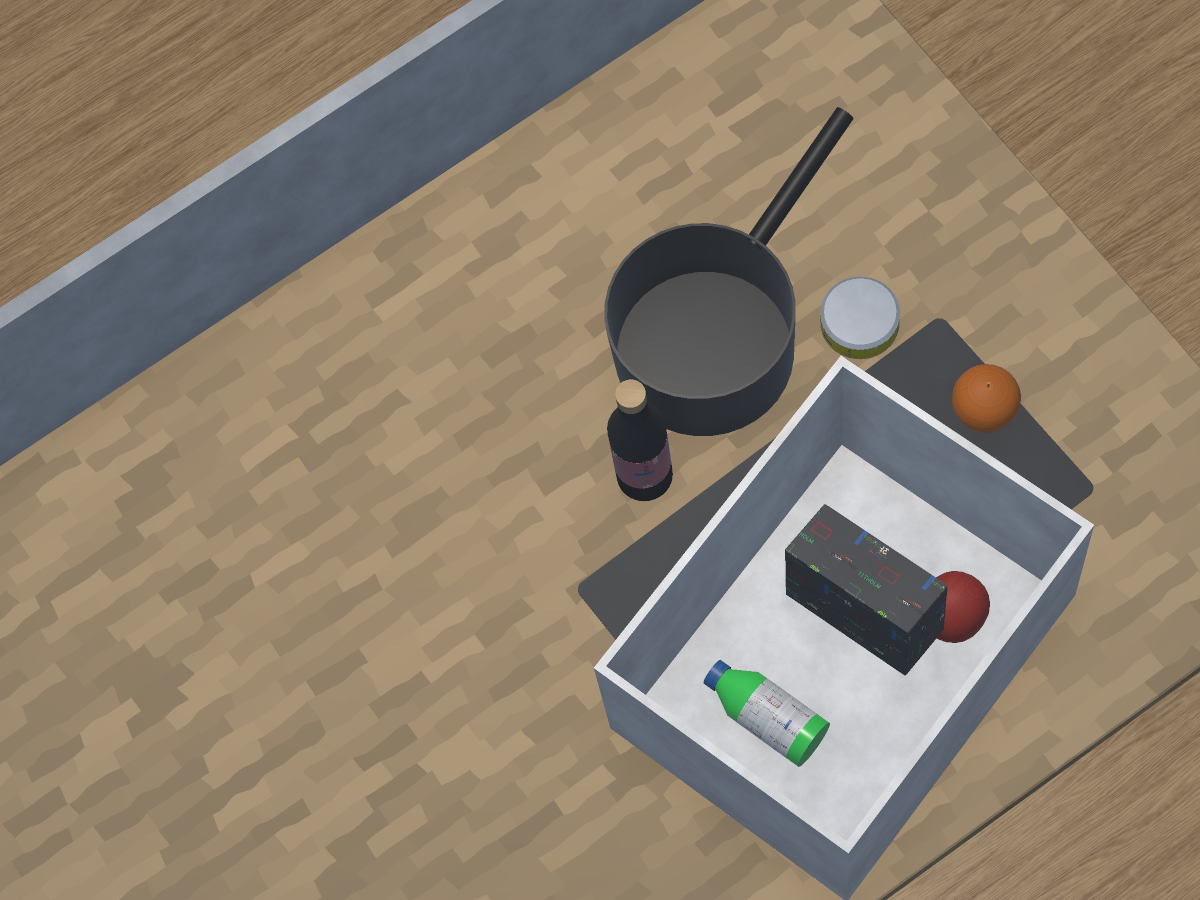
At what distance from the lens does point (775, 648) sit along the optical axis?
114.03 inches

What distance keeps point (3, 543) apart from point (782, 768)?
0.87m

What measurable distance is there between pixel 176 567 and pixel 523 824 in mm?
471

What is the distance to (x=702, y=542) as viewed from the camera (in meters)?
2.71

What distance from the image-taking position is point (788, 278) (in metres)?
2.92

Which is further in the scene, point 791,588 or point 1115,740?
point 1115,740

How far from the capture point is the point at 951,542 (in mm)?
2923

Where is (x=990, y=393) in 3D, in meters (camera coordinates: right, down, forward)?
(0.406, -0.059, 2.911)

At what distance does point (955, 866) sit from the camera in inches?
139.31

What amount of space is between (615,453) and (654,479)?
0.07m

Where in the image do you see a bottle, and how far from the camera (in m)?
(639, 444), 2.829 m

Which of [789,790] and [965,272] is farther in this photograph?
[965,272]

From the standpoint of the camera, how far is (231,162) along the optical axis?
285.8 cm

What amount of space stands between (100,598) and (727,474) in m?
0.68

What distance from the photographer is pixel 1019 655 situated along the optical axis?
9.185 ft

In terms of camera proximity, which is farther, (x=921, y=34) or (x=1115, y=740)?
(x=921, y=34)

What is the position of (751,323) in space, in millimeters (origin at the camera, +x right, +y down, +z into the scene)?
(164, -137, 3029)

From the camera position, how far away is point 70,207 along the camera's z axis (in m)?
3.97
